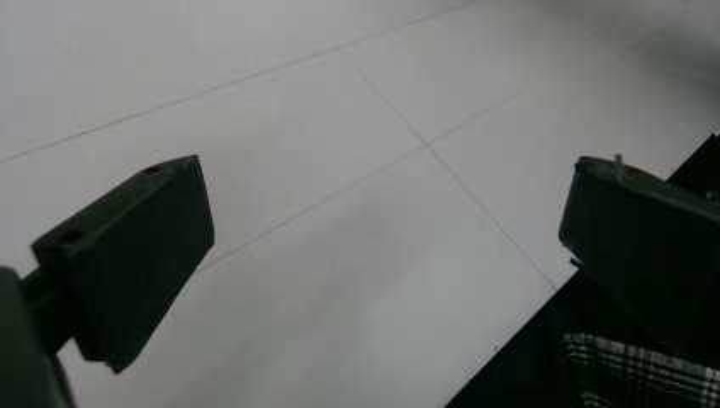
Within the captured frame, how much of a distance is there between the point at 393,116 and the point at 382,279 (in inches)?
4.13

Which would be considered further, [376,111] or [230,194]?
[376,111]

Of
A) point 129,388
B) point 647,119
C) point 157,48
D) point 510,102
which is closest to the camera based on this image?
point 129,388

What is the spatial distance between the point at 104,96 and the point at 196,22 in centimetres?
7.7

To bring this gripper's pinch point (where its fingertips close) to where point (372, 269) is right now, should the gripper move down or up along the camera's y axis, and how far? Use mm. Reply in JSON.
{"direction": "down", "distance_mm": 36}

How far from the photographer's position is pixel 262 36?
0.786ft

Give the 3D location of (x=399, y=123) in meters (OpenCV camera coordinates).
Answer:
(0.024, -0.050, 0.228)

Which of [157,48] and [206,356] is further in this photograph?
[157,48]

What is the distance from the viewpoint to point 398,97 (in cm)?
23.8

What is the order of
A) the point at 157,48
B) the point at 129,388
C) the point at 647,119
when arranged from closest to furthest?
the point at 129,388, the point at 157,48, the point at 647,119

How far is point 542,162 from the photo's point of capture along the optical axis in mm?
237

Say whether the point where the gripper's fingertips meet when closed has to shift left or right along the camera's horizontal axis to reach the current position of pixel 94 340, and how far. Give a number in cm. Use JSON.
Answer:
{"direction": "left", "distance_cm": 4.8}

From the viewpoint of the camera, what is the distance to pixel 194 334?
15.0 centimetres

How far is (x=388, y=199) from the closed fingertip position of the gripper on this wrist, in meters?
0.093

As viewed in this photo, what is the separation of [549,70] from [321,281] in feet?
0.801

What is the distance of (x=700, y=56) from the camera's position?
13.45 inches

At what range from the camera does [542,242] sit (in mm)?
208

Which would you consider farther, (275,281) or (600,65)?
(600,65)

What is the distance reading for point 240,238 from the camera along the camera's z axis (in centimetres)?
17.3

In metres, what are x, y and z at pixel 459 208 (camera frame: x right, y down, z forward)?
(0.056, 0.002, 0.207)

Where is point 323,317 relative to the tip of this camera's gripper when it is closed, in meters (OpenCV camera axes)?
(-0.021, 0.055, 0.056)

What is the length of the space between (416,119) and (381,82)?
0.118 ft

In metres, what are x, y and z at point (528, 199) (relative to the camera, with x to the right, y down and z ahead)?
(0.101, -0.003, 0.220)

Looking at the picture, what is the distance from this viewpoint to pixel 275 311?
0.526 feet

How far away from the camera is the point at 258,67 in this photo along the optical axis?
226 mm

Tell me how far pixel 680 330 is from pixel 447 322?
116mm

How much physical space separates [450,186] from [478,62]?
11.7cm
